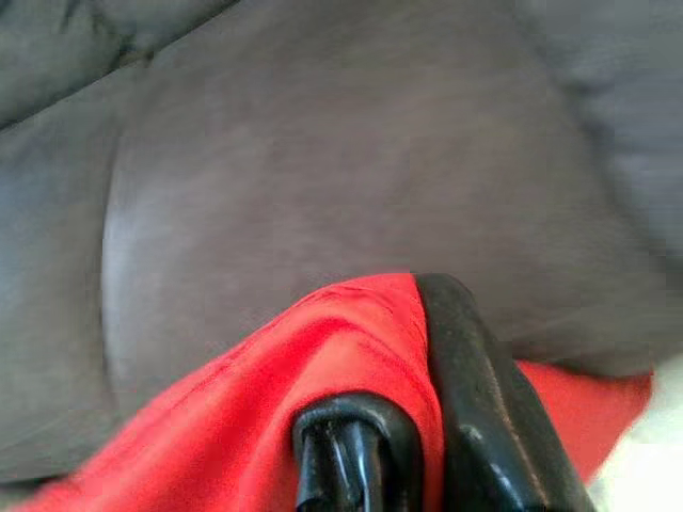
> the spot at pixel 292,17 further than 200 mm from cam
Yes.
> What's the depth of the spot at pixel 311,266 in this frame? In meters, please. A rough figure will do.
0.32 m.
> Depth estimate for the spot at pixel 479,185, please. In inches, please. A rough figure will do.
11 in.
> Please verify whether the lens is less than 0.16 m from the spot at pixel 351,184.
No.
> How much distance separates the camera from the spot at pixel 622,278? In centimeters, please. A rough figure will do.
24 cm.
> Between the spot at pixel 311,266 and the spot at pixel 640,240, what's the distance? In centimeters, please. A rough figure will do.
21 cm.
